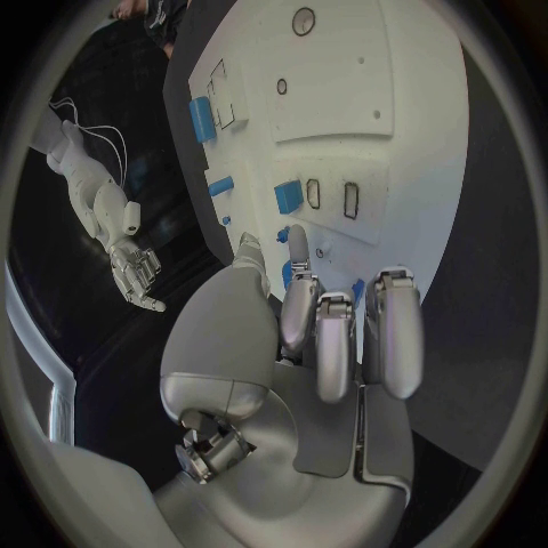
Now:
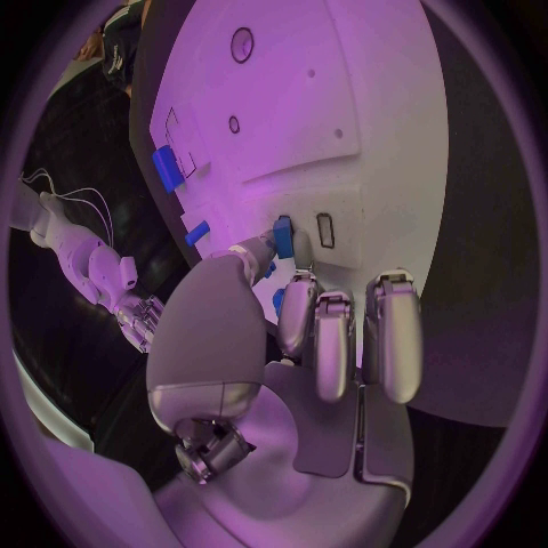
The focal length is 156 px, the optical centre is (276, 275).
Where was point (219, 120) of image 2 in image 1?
[268, 80]
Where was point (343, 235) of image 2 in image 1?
[366, 208]
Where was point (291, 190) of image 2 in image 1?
[325, 156]
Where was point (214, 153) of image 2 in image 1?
[255, 110]
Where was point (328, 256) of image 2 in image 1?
[349, 227]
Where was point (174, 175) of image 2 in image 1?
[206, 127]
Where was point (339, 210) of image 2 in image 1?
[367, 183]
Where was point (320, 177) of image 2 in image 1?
[353, 149]
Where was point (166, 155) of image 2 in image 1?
[202, 106]
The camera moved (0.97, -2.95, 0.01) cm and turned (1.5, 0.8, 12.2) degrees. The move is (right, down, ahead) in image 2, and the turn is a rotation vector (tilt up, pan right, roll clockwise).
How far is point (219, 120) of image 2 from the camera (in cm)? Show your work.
In image 1: (268, 80)
Lens distortion: too large to triangulate
Depth by eye ~ 10.6 cm
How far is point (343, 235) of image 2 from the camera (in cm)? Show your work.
In image 1: (366, 208)
Lens distortion: too large to triangulate
Depth by eye ~ 10.9 cm
